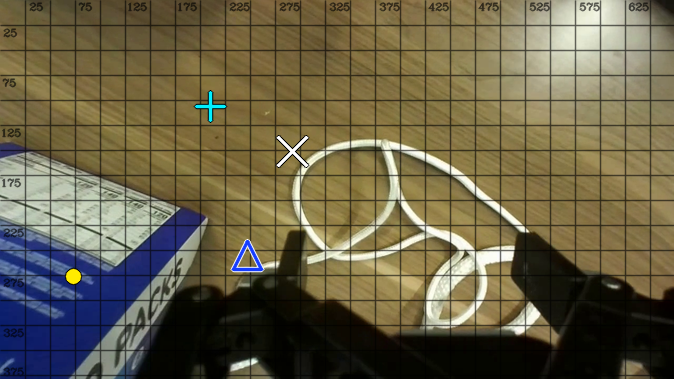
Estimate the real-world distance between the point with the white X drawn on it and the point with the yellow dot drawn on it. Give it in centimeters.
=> A straight line from the point with the white X drawn on it to the point with the yellow dot drawn on it would be 17.0 cm long.
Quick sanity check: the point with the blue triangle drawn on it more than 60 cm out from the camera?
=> no
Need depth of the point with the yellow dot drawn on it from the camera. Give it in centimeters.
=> From the look of it, the point with the yellow dot drawn on it is 20.2 cm from the camera.
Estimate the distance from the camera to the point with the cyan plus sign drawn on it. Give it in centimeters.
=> The distance from the camera to the point with the cyan plus sign drawn on it comes out to 30.1 cm.
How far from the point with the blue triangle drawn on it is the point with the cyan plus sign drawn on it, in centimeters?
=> The distance separating the point with the cyan plus sign drawn on it and the point with the blue triangle drawn on it is roughly 13.2 cm.
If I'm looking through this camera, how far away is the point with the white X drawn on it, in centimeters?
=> The point with the white X drawn on it appears at a camera distance of 31.4 cm.
